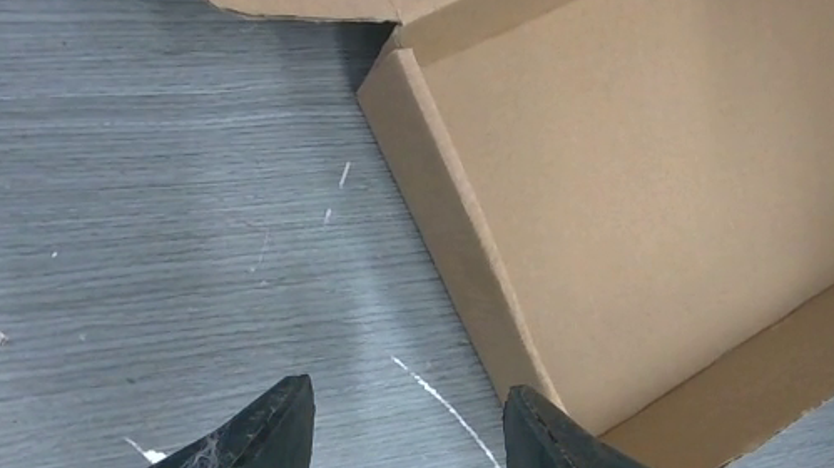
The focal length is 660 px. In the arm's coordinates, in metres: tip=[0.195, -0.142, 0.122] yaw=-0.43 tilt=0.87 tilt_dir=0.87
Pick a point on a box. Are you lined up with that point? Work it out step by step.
Box: pixel (657, 124)
Where the gripper would land if lowered vertically: (318, 340)
Gap right in the image ≈ 0.151 m
Gap up in the image ≈ 0.095 m
Image right, in the arm's axes = (cos(yaw), sin(yaw)) = (cos(-0.43), sin(-0.43)) = (0.909, -0.417)
Image up, in the arm's axes = (-sin(yaw), cos(yaw)) = (0.417, 0.909)
Move = gap right × image right + gap up × image up = 0.151 × (0.909, -0.417) + 0.095 × (0.417, 0.909) = (0.177, 0.023) m
Target = tip + move = (0.195, -0.142) + (0.177, 0.023) = (0.372, -0.119) m
Distance to move = √(0.177² + 0.023²) = 0.178 m
Lined up (within 0.02 m)? 0.178 ≥ 0.02, so no
